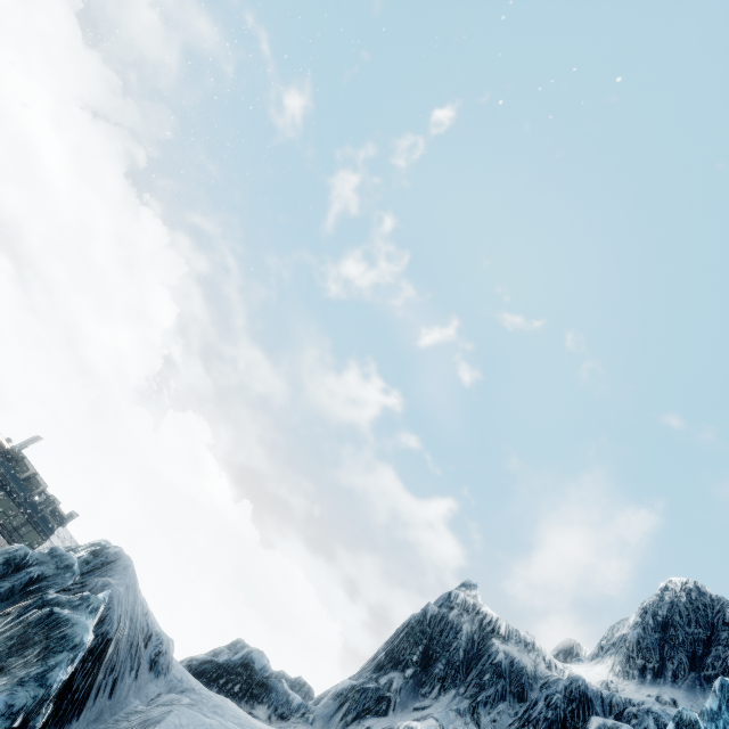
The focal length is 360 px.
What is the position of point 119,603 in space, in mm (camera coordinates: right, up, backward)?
(-5385, -5235, -7996)

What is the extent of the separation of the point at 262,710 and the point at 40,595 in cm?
1416

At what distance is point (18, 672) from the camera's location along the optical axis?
16.9 feet

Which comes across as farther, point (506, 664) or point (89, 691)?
point (506, 664)

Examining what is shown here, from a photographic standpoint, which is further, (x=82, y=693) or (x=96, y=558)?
(x=96, y=558)

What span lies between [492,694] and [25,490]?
124 feet

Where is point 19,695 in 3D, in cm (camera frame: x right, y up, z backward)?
(-459, -441, -486)

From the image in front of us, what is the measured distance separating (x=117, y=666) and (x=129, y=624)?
83cm

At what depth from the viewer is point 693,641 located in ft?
70.0

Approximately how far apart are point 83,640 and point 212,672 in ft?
45.8

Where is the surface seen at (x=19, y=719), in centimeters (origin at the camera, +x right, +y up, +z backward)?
(-452, -465, -478)

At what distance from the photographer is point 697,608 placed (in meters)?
23.3

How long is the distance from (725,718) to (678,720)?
5.12 metres

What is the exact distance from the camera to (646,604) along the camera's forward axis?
24.9m

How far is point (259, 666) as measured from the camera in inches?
672

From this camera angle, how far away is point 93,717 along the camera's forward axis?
7.21 metres

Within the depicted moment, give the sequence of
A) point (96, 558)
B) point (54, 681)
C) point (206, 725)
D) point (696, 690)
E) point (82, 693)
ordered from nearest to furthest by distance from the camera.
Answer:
point (54, 681) < point (82, 693) < point (206, 725) < point (96, 558) < point (696, 690)

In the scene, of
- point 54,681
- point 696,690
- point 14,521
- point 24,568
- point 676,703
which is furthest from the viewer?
point 14,521

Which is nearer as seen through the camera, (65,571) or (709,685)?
(65,571)

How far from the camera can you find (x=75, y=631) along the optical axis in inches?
231

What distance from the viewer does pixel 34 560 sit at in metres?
7.68

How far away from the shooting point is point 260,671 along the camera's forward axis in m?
17.0

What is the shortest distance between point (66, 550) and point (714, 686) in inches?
740
